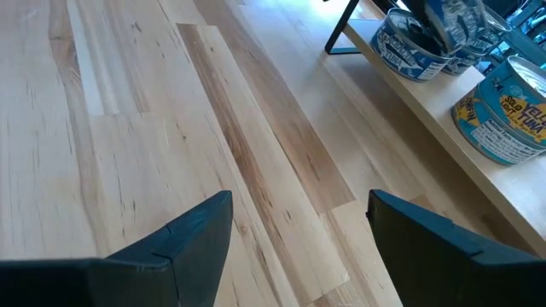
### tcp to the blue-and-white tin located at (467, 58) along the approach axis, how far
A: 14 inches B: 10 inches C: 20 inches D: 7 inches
B: 10 inches

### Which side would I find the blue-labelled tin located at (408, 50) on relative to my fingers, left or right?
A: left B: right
B: right

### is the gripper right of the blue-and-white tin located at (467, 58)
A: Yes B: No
B: No

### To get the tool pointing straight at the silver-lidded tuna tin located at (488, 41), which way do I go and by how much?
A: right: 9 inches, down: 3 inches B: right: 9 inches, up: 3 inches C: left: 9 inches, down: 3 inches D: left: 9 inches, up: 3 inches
B: right: 9 inches, up: 3 inches

